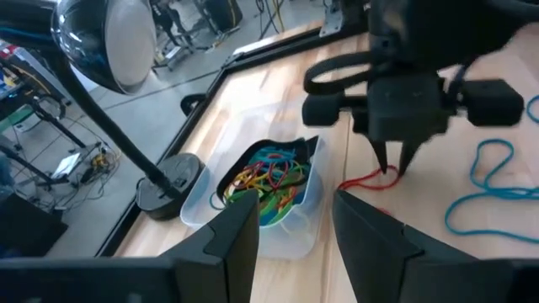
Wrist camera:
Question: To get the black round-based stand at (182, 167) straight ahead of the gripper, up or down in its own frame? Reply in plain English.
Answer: In the end effector's frame, the vertical direction toward the black round-based stand at (182, 167) is down.

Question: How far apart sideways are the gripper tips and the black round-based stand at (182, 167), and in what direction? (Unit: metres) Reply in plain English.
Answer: The horizontal offset in the image from the tool tip to the black round-based stand at (182, 167) is 0.166 metres left.

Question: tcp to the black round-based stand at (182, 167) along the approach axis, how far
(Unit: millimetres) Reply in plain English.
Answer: In the pointing direction, the distance still to close between the jaws and the black round-based stand at (182, 167) is 337 millimetres.

